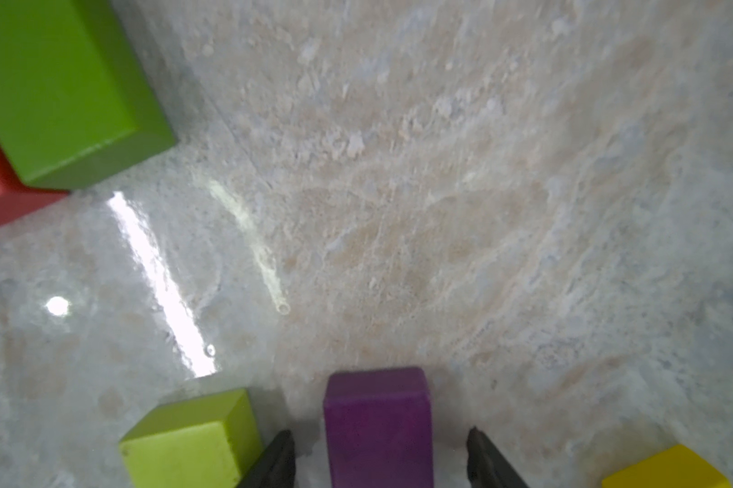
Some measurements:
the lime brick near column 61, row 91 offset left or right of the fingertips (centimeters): left 6.9
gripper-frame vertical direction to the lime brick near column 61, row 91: up
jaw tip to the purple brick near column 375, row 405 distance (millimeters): 25
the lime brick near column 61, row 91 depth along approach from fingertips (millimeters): 10
